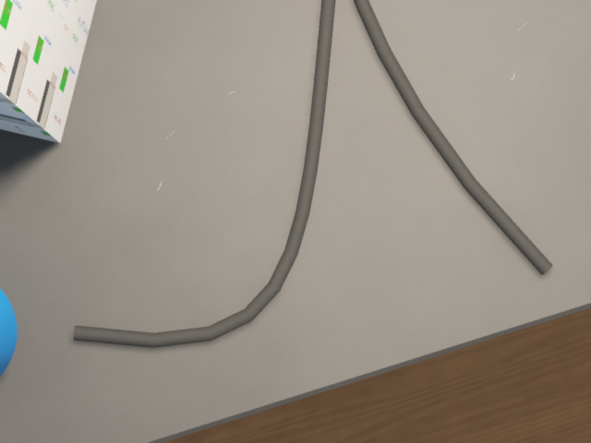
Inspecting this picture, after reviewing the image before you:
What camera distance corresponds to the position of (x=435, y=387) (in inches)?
46.91

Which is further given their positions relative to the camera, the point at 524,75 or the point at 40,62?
the point at 524,75

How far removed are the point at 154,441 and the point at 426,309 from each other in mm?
124

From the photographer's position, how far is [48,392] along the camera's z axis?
55.0 centimetres

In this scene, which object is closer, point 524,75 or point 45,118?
point 45,118

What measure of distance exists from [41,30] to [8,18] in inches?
1.83

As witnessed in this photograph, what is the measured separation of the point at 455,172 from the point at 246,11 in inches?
4.38

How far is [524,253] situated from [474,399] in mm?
659

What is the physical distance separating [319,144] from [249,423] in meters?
0.670

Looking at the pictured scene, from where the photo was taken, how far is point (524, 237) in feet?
1.804

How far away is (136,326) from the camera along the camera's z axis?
552 mm

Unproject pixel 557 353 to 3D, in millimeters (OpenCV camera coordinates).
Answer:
(234, 118, 1194)

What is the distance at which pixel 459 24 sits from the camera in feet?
1.851

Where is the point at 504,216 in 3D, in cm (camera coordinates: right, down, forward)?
(8.6, -0.2, 55.1)

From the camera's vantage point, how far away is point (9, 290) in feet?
1.817

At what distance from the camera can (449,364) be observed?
119.3 cm

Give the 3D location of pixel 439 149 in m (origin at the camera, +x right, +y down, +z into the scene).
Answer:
(0.060, -0.030, 0.555)

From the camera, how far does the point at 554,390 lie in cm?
119.1

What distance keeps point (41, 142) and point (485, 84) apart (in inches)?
7.40

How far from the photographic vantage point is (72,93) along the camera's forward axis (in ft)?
1.837
